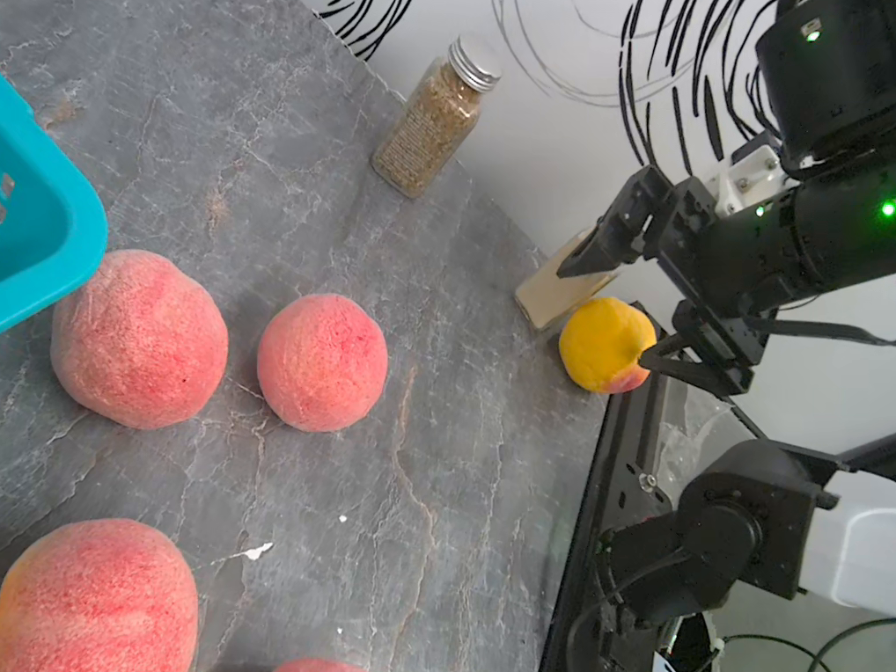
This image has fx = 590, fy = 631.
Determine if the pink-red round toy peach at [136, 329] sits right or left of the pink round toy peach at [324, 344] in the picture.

left

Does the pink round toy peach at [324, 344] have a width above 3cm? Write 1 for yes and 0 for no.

1

